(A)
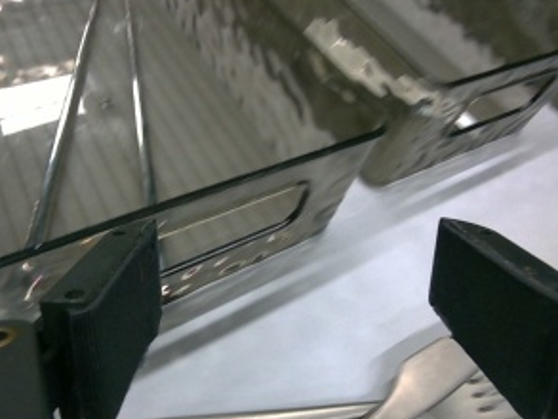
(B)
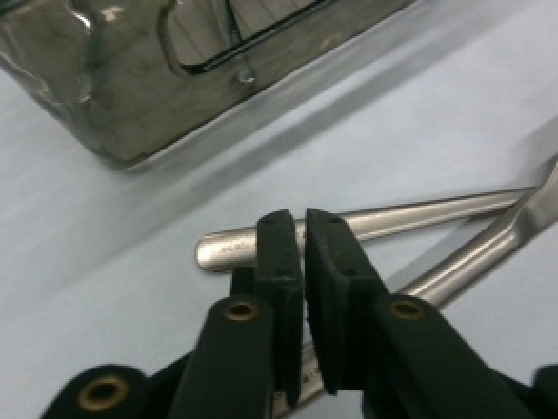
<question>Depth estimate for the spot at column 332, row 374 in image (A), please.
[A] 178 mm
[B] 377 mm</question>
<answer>[A]</answer>
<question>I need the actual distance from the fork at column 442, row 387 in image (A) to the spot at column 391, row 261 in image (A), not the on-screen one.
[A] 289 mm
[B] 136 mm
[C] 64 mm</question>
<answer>[C]</answer>
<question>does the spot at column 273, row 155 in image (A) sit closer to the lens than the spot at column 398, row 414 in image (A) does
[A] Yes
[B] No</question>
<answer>[B]</answer>
